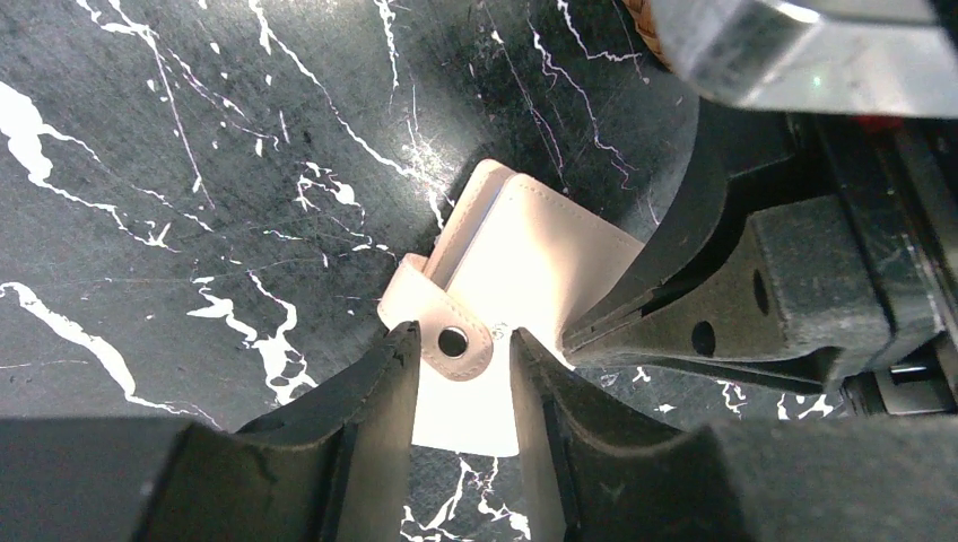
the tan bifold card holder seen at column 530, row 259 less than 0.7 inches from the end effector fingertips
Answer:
no
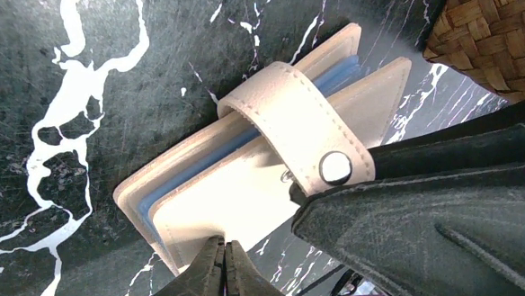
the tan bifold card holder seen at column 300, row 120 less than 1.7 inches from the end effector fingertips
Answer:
no
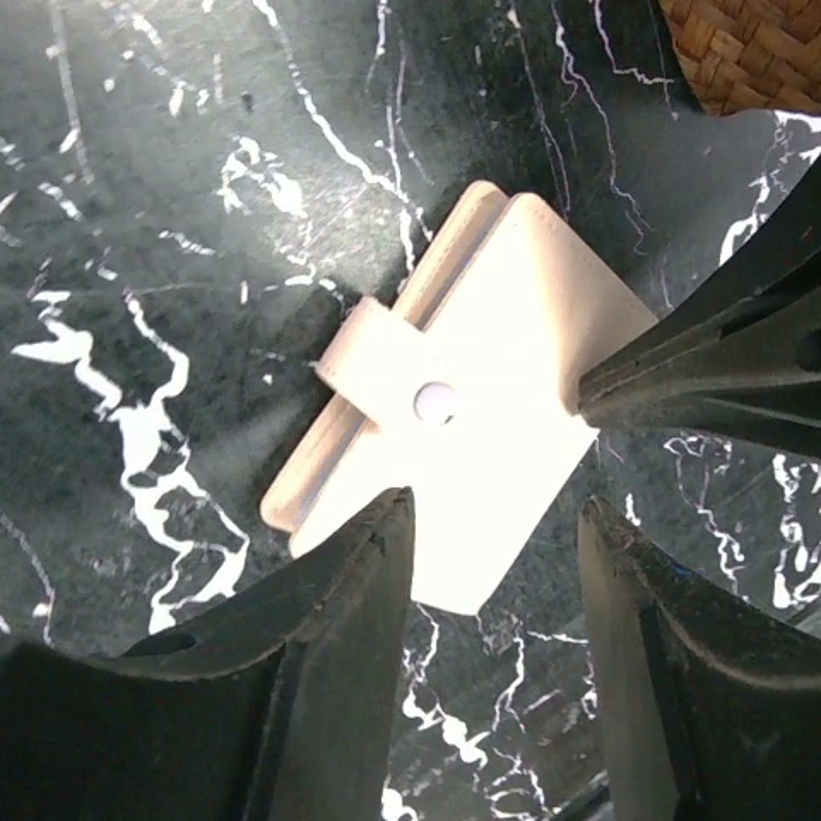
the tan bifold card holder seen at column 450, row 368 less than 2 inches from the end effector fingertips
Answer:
yes
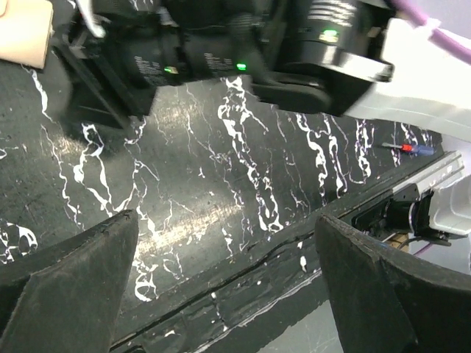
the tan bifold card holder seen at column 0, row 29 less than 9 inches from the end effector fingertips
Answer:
no
